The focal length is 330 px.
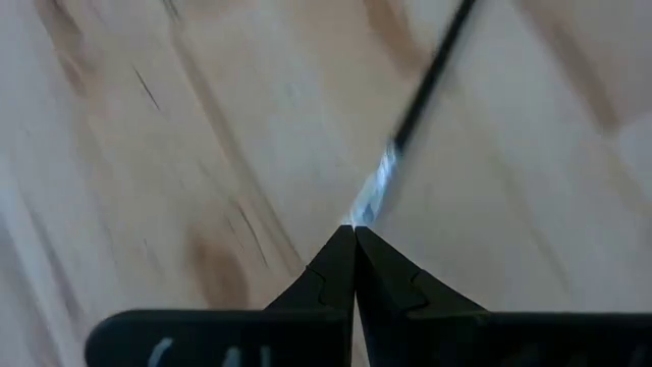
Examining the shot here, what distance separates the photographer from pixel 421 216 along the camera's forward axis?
117 mm

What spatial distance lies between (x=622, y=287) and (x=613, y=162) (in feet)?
0.14

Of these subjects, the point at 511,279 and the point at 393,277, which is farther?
the point at 511,279

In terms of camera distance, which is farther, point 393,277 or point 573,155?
point 573,155

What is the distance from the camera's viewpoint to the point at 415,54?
0.406 feet

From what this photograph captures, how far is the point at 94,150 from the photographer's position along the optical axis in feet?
0.41

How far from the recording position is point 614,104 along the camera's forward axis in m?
0.12

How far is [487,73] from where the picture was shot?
0.12 metres

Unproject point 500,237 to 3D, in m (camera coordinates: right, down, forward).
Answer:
(0.061, 0.018, 0.116)

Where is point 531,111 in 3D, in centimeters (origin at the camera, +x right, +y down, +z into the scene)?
(7.5, -2.8, 12.0)

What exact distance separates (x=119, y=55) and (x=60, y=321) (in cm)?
10.2

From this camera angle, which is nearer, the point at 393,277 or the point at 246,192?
the point at 393,277

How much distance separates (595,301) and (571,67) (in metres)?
0.08

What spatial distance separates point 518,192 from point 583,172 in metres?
0.03

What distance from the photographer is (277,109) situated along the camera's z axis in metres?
0.12

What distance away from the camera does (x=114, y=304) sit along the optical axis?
0.12 metres

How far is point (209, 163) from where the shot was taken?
12.2cm

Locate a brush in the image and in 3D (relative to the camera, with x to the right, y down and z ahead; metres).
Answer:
(423, 86), at (0.035, -0.037, 0.122)
